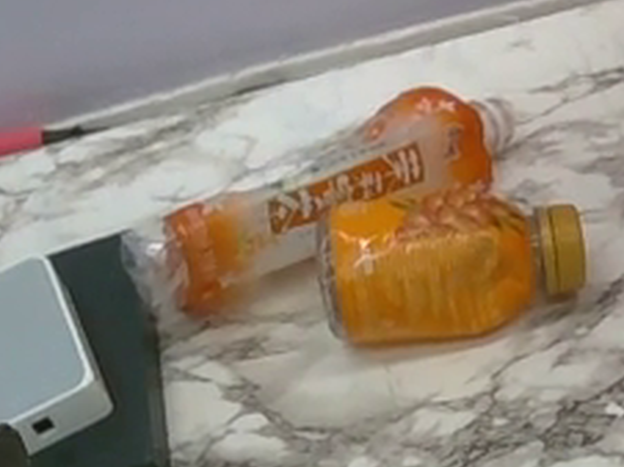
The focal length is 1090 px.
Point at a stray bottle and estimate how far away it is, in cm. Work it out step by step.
Position in the image: (437, 263)
Opposite edges: (321, 275), (582, 255)
Apparent span = √((582 − 321)² + (275 − 255)²) = 262 px
Actual span ≈ 11.6 cm
Distance from the camera = focal length × actual span ÷ apparent span = 1090 × 11.6 ÷ 262 = 48.3 cm
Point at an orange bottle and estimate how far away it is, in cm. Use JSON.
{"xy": [426, 139], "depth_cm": 53.0}
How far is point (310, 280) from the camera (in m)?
0.55
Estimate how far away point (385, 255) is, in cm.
47.1
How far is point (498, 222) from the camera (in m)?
0.47
